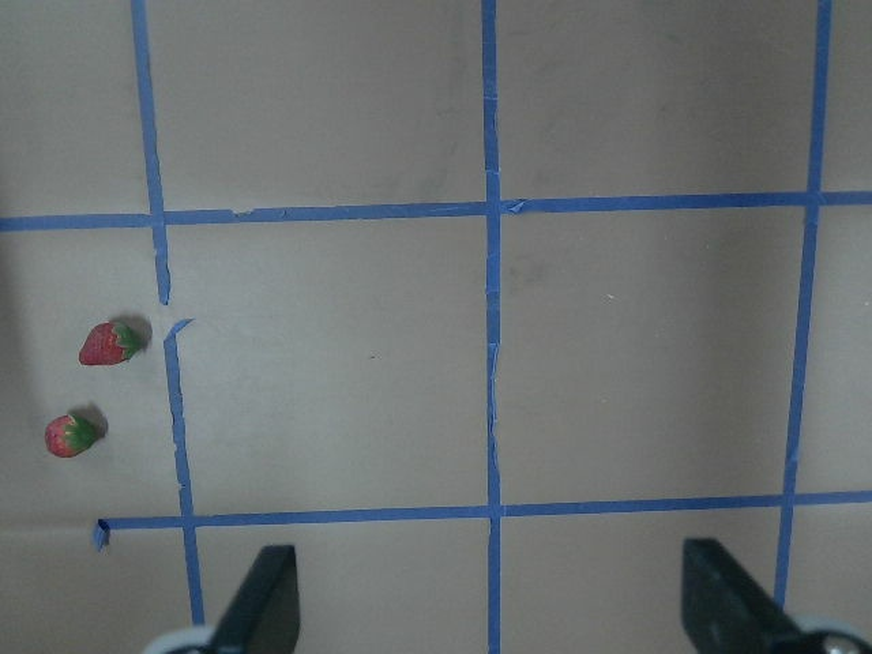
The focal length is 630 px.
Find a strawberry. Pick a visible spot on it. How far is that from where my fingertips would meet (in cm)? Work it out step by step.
Where the fingertips would meet: at (486, 556), depth ~ 16.0 cm
Strawberry: at (111, 344), depth ~ 44.9 cm
Forward = object depth - fingertip depth = 44.9 - 16.0 = 28.9 cm
Right of the fingertips ~ -24.4 cm
Down from the fingertips ~ -4.7 cm
Distance = sqrt(forward**2 + right**2 + down**2) = sqrt(28.9**2 + (-24.4)**2 + (-4.7)**2) = 38.1 cm
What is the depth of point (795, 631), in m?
0.11
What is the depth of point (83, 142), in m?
0.45
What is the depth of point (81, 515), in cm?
50.5
